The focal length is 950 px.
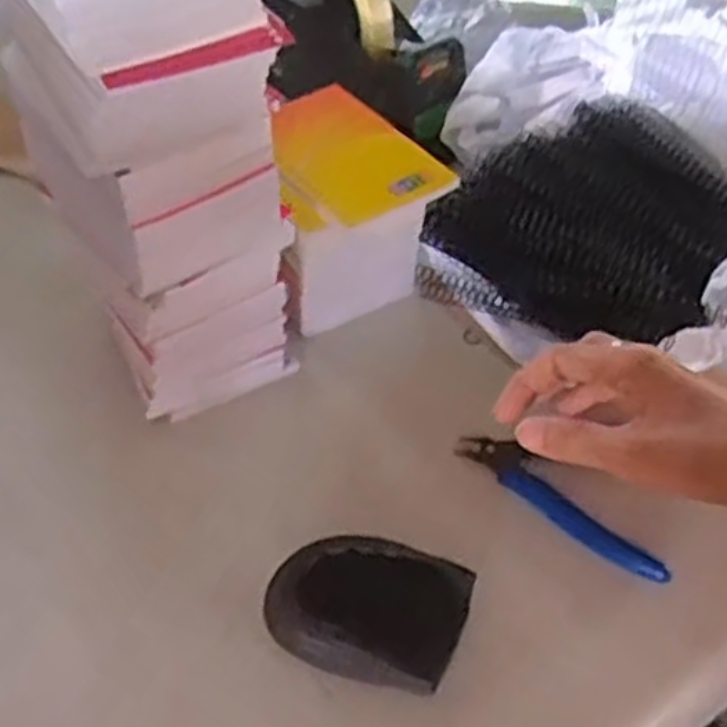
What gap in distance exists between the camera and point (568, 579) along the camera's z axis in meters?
0.461

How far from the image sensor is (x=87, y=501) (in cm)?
49.3

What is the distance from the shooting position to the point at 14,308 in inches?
23.15

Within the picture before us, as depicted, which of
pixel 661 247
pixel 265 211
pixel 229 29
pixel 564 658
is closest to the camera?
pixel 229 29

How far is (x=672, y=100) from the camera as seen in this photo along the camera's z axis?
628 millimetres

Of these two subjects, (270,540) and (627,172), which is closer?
(270,540)

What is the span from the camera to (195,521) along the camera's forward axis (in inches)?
19.44

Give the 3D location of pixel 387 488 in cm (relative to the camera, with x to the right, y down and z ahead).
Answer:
(1.3, 6.6, 51.0)

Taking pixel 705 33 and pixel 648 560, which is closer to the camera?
pixel 648 560

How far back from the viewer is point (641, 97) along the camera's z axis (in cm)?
63.5

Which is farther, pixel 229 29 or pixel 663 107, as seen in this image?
pixel 663 107

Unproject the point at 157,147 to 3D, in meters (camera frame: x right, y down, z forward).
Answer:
(-0.089, -0.094, 0.409)

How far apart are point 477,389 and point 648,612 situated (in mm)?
156

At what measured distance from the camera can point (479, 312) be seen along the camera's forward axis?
0.565m

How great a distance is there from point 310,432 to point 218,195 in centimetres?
15.2

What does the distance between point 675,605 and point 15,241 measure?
1.508ft

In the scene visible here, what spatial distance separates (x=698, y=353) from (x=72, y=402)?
0.348 meters

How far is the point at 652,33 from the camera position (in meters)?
0.603

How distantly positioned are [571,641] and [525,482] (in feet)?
0.277

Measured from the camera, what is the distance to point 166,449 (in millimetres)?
526

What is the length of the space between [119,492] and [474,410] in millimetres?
196

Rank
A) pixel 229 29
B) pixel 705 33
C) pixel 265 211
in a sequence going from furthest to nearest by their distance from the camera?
pixel 705 33 → pixel 265 211 → pixel 229 29

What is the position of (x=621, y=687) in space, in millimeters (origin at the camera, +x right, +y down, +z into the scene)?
(113, 142, 422)
